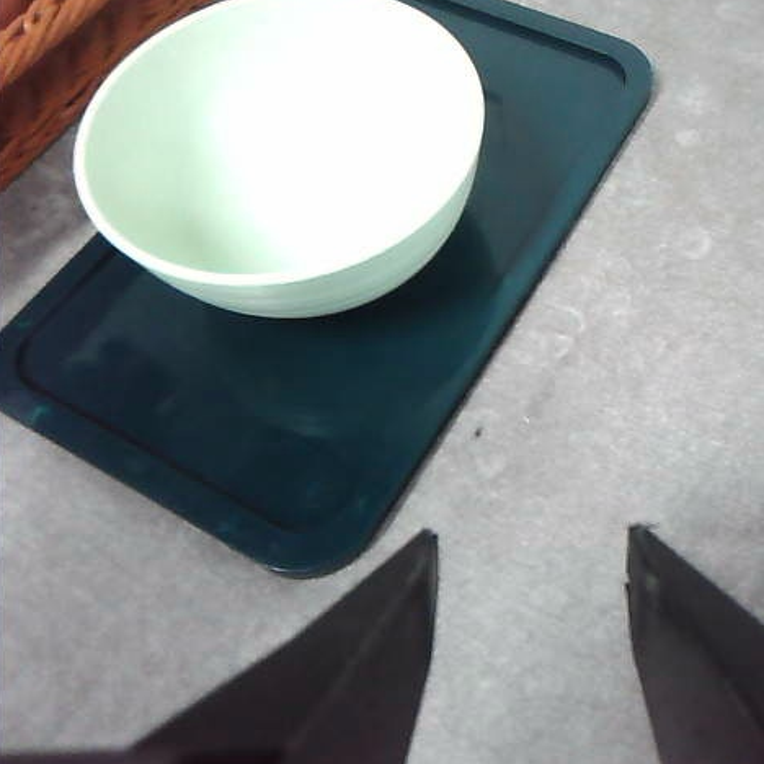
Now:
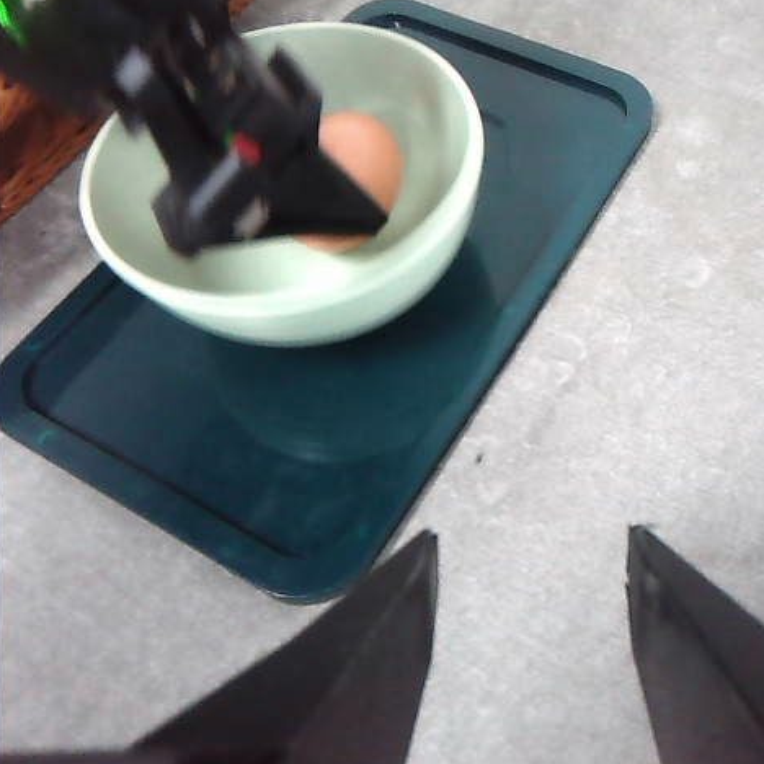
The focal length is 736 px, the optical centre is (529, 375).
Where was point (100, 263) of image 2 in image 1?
[94, 235]
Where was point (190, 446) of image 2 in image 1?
[186, 421]
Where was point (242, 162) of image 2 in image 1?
moved
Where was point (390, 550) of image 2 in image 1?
[389, 531]
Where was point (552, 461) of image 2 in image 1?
[552, 434]
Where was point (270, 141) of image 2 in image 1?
moved
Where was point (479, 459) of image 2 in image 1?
[478, 433]
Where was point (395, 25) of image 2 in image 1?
out of view
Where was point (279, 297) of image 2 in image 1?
[273, 268]
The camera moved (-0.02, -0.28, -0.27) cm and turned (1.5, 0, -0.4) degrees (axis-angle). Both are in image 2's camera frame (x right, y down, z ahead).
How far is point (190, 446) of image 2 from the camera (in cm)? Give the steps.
Match in image 1: (186, 421)
Lens distortion: small
Corrected for the turn = (186, 421) rotated by (-1.5, 0, 0.4) degrees = (185, 438)
Parallax in y = 438 - 446 = -8 px, too small to triangulate
Depth ≈ 25.9 cm
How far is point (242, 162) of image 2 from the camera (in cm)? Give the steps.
Match in image 1: it moved, so can't triangulate
Depth ≈ 20.3 cm
